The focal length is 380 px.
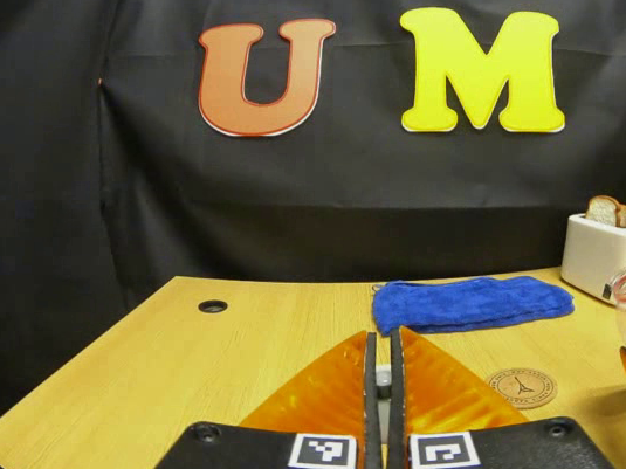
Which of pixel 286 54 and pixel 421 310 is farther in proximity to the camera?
pixel 286 54

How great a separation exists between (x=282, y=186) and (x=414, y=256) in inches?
11.87

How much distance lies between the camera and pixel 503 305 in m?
0.521

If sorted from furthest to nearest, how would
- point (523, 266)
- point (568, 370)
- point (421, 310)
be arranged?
point (523, 266)
point (421, 310)
point (568, 370)

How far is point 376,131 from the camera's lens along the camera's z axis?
67.6 cm

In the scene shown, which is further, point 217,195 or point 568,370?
point 217,195

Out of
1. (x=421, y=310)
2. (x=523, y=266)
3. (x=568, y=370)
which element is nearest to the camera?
(x=568, y=370)

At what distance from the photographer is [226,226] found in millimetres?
775

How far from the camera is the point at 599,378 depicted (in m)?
0.325

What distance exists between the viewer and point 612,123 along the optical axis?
547 millimetres

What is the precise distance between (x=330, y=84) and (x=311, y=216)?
30.0cm

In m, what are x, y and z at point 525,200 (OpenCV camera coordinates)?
(0.408, -0.064, 0.634)

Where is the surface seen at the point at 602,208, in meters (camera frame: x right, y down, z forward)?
(0.513, -0.033, 0.524)

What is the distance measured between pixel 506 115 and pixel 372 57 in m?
0.298

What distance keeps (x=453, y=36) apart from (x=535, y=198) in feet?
1.333

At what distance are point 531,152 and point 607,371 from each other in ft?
1.591

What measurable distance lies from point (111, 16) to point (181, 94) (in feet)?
1.091

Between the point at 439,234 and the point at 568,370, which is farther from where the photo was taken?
the point at 439,234

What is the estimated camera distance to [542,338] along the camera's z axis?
0.450 m

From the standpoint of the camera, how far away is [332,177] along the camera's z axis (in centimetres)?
70.3

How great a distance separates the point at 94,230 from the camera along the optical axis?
0.763 m

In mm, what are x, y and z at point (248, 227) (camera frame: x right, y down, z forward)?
(-133, -14, 764)

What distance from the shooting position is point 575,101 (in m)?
0.567
